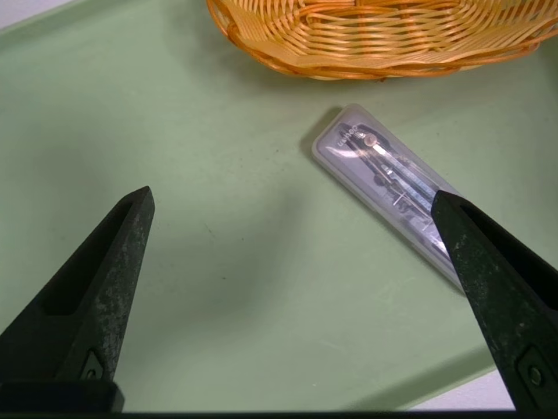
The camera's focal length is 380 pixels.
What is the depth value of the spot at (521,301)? around 8.1 centimeters
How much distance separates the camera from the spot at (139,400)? around 19.6 centimeters
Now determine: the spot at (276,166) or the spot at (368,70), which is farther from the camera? the spot at (276,166)
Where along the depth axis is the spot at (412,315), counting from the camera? around 20.7 centimeters
